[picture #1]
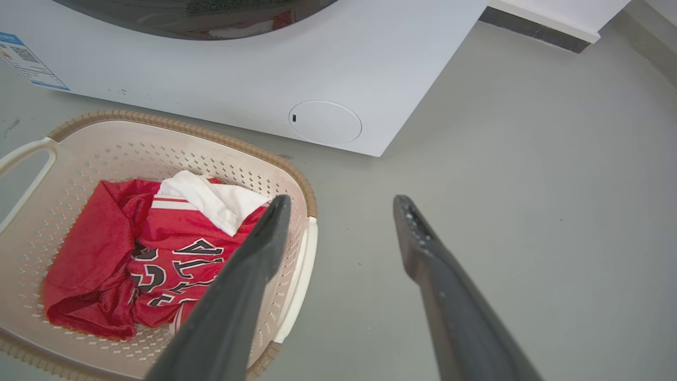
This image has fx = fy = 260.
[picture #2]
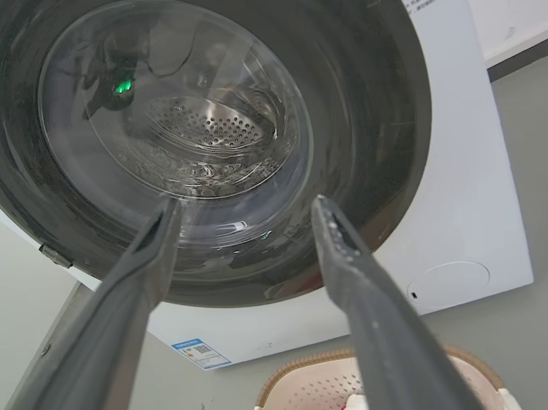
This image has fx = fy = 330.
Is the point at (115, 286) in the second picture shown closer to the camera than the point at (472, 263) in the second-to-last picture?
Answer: yes
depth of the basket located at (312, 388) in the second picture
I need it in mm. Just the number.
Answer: 506
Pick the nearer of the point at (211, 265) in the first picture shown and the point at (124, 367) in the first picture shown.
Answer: point at (124, 367) in the first picture shown
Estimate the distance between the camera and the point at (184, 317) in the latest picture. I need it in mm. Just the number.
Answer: 577
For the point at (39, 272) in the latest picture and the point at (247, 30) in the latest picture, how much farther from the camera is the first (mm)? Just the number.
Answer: 882
